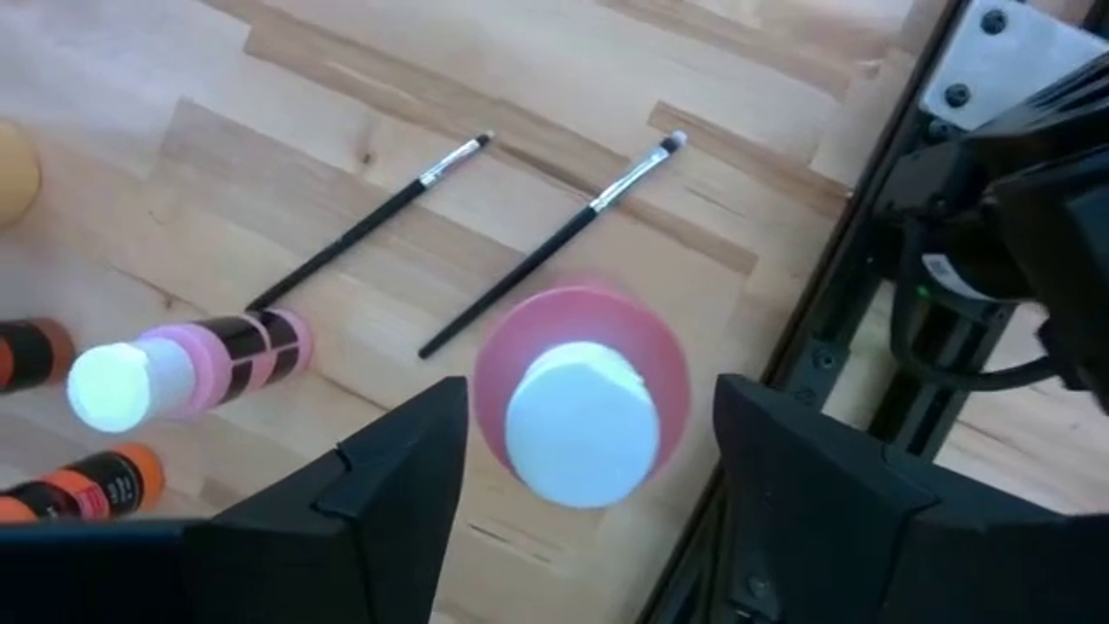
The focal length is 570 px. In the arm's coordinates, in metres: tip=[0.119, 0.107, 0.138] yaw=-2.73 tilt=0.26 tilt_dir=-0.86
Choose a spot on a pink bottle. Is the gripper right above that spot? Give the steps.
Pink bottle: at (572, 347)
Where the gripper would land: (605, 403)
Error right in the image ≈ -0.007 m
Error up in the image ≈ 0.011 m
Image right, in the arm's axes = (cos(yaw), sin(yaw)) = (cos(-2.73), sin(-2.73)) = (-0.916, -0.400)
Image up, in the arm's axes = (-sin(yaw), cos(yaw)) = (0.400, -0.916)
Move = error right · image right + error up · image up = -0.007 · (-0.916, -0.400) + 0.011 · (0.400, -0.916) = (0.011, -0.007) m
Goal = tip + move = (0.119, 0.107) + (0.011, -0.007) = (0.130, 0.100) m
Distance to move = √(0.011² + (-0.007)²) = 0.013 m
Lined up (within 0.02 m)? 0.013 < 0.02, so yes
